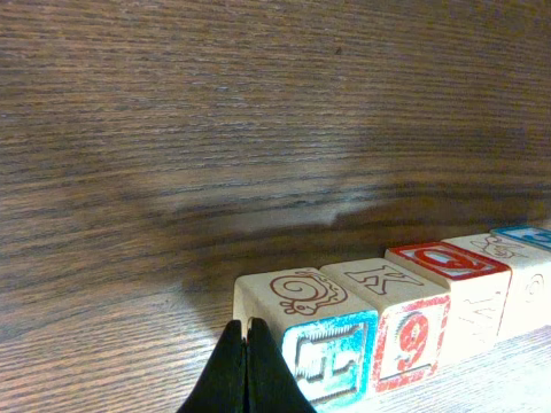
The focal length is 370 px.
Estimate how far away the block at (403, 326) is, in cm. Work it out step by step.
True size: about 3.9 cm
Edges: (375, 259), (424, 376)
Apparent size = sqrt((424 - 375)^2 + (376 - 259)^2) = 127 px
Depth = focal length * true size / apparent size = 370 * 3.9 / 127 = 11.4 cm
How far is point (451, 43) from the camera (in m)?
0.131
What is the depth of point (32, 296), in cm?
9.3
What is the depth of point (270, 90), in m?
0.107
